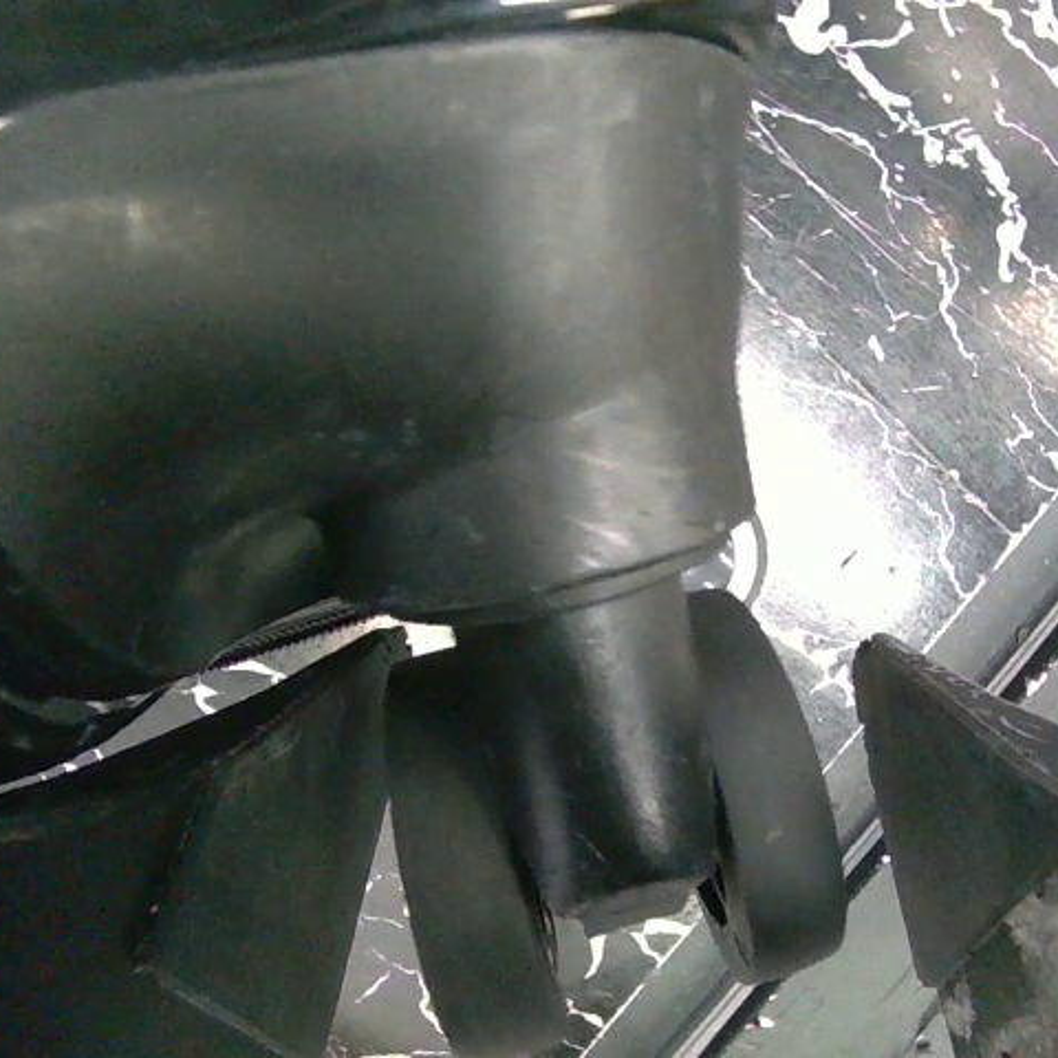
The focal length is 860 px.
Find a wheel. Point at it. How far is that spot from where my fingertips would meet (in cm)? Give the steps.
Where the fingertips would meet: pixel (629, 648), depth: about 14.9 cm
Wheel: pixel (776, 891), depth: about 9.9 cm
Ahead = object depth - fingertip depth = 9.9 - 14.9 = -5.0 cm
Right of the fingertips: about 1.8 cm
Down from the fingertips: about 2.2 cm
Distance = sqrt(ahead^2 + right^2 + down^2) = sqrt((-5.0)^2 + 1.8^2 + 2.2^2) = 5.8 cm
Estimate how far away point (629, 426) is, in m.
0.074
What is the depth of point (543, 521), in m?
0.075
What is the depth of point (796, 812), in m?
0.100
